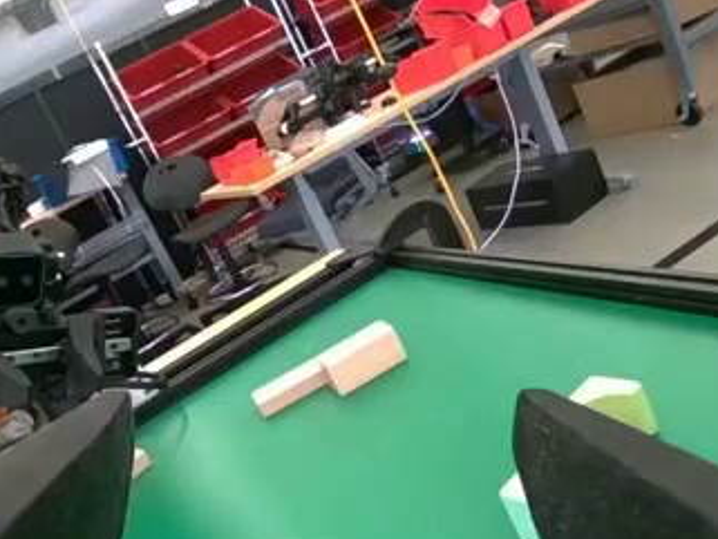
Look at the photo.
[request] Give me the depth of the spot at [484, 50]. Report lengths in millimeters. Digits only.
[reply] 2741
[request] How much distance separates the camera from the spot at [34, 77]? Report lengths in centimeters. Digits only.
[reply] 392.3
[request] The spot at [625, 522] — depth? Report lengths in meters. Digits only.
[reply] 0.083
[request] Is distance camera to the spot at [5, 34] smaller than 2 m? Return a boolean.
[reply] False
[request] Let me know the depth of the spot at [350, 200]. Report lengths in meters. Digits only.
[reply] 3.596
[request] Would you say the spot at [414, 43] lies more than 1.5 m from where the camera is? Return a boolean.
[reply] True
